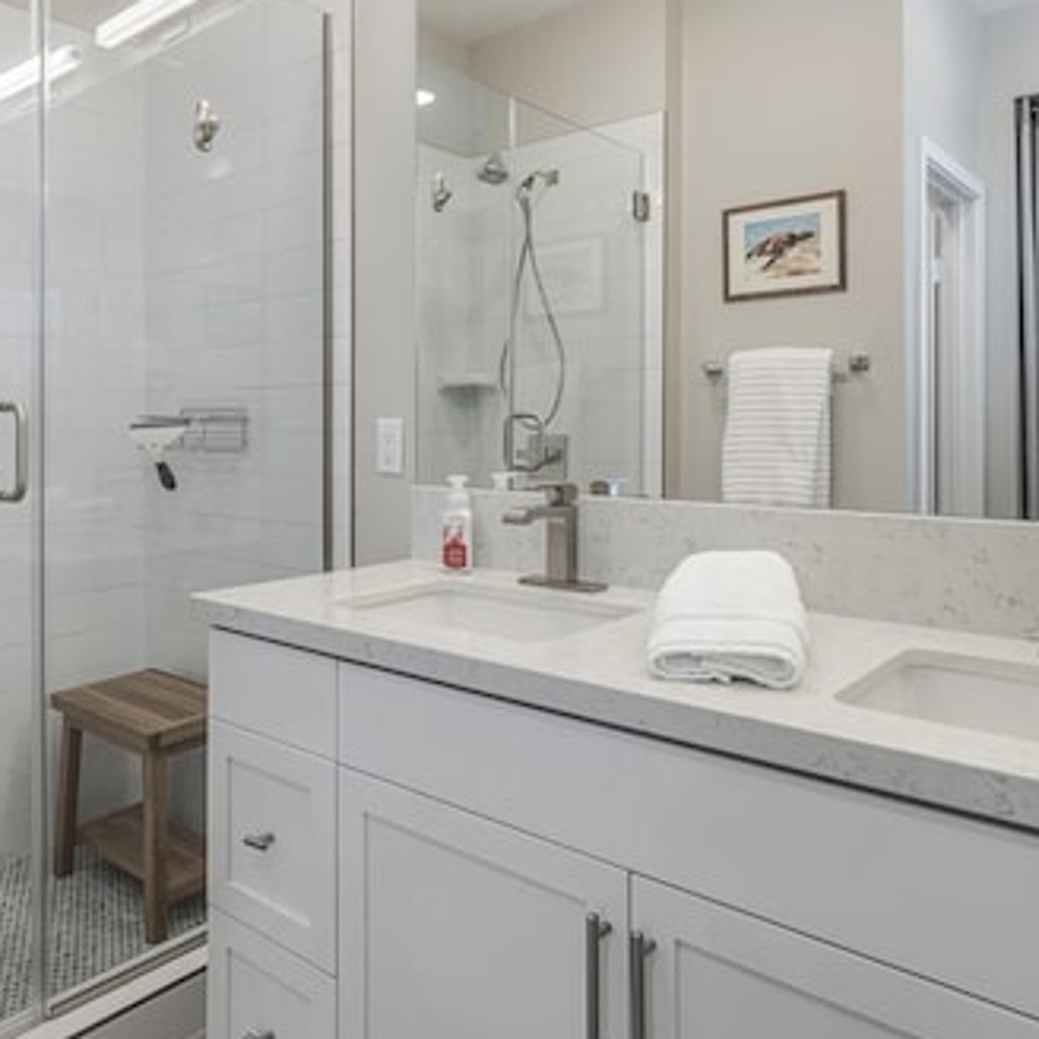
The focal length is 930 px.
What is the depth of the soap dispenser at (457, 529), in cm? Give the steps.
Edges: (457, 475), (457, 572)
Real size: about 17.6 cm
Apparent size = 572 - 475 = 97 px
Depth = focal length * real size / apparent size = 930 * 17.6 / 97 = 168.7 cm
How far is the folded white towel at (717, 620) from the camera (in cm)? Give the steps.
Edges: (649, 630), (808, 630)
Real size: about 16.9 cm
Apparent size = 808 - 649 = 159 px
Depth = focal length * real size / apparent size = 930 * 16.9 / 159 = 98.8 cm
